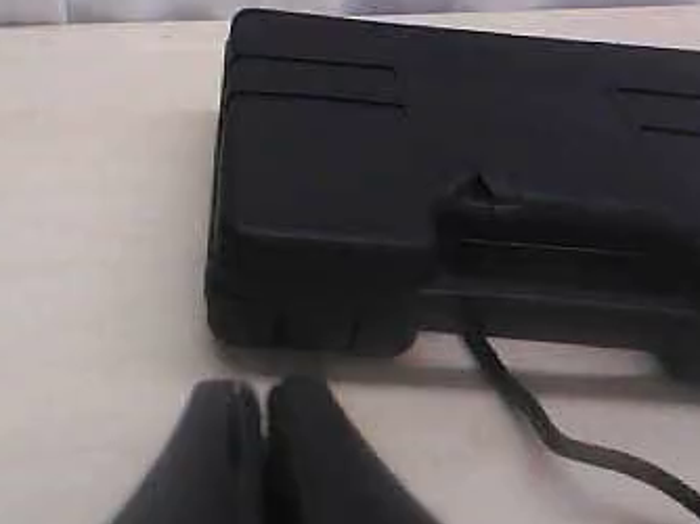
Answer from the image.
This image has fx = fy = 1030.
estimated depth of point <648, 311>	37.8 cm
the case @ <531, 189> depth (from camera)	40.6 cm
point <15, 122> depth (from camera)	53.4 cm
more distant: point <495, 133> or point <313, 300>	point <495, 133>
